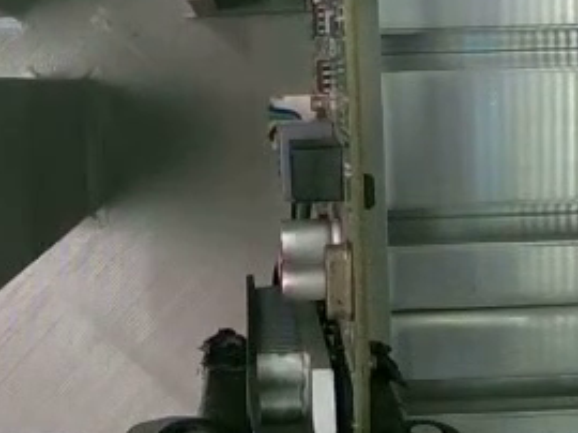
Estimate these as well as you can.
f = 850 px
Q: What depth does the camera see point (48, 404) at?
A: About 7.6 inches
Q: What distance is point (572, 95) from the camera at?
A: About 7.6 inches
Q: What depth does the camera see point (232, 344) at?
A: About 6.0 inches
Q: Quick one: depth of point (41, 299)?
A: About 7.5 inches
Q: Depth of point (283, 9) from the viewer?
A: About 7.0 inches
Q: Please tell me the depth of point (108, 391) as seen from the camera.
A: About 7.6 inches
